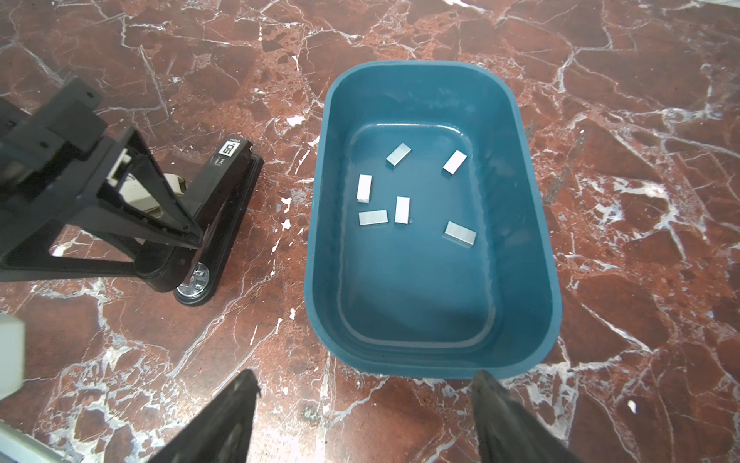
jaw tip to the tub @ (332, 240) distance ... 14.2 centimetres
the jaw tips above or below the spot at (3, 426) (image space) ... above
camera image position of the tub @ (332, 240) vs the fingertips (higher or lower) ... higher
